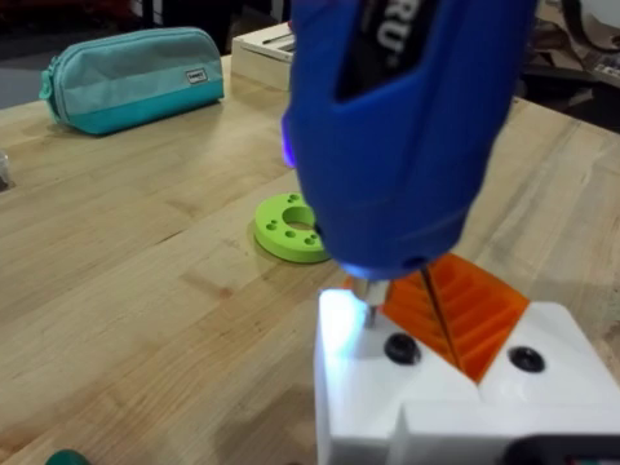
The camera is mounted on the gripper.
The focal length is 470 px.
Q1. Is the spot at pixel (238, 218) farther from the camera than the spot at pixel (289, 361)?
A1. yes

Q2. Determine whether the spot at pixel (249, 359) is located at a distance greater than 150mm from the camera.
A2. yes

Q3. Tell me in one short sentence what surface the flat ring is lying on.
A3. The flat ring is lying on a wooden tabletop.

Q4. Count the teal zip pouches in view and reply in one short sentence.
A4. There is one teal zip pouch.

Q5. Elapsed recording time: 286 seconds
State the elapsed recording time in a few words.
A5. 286 seconds

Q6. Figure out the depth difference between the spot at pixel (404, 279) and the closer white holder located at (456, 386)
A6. around 33mm

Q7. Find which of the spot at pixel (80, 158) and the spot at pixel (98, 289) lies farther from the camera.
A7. the spot at pixel (80, 158)

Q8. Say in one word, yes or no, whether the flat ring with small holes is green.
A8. Yes

